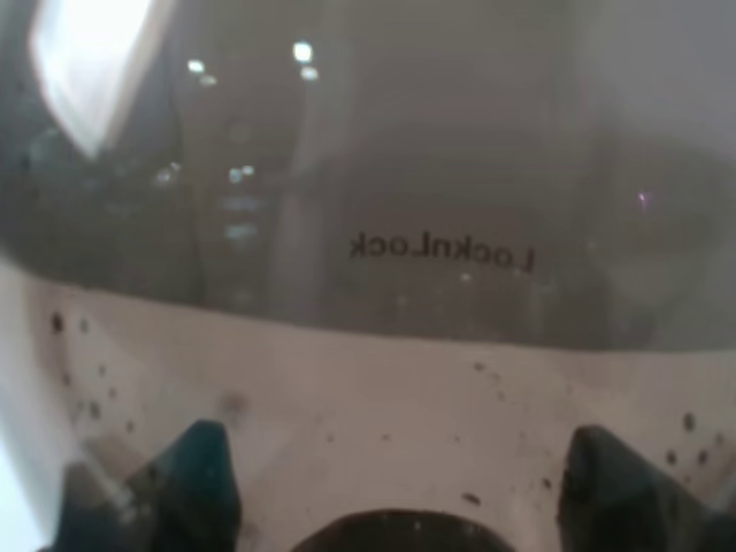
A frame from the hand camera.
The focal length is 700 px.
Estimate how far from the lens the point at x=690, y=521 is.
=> 0.088 metres.
